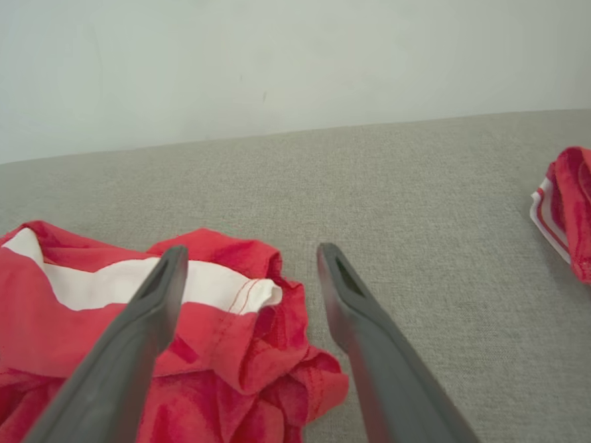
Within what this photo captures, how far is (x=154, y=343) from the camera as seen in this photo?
0.077 metres

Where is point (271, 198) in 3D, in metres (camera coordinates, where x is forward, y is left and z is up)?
(0.297, 0.022, 0.021)

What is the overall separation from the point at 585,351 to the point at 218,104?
56.4 cm

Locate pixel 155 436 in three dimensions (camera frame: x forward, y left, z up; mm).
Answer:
(128, 60, -93)

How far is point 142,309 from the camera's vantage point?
78 mm

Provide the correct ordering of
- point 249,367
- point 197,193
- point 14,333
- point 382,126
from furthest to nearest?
point 382,126 → point 197,193 → point 14,333 → point 249,367

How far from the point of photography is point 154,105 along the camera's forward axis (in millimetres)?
582

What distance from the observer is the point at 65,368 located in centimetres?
14.2

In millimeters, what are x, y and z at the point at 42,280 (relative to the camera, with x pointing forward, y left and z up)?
(183, 157, -36)

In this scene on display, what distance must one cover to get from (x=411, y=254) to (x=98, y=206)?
0.989 feet

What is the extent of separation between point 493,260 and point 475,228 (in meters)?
0.030

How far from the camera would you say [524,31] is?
476 millimetres

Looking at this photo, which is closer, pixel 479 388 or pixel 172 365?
pixel 172 365

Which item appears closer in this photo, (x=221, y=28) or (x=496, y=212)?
(x=496, y=212)

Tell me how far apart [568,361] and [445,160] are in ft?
0.638

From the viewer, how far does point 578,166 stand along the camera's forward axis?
21.3cm

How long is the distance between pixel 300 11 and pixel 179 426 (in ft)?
1.726

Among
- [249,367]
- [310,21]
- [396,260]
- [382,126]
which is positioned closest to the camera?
[249,367]

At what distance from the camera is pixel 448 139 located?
351 millimetres

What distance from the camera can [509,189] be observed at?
27.4cm

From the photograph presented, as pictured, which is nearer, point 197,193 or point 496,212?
point 496,212

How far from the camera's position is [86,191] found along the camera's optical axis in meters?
0.352

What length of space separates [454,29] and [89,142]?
0.670 metres
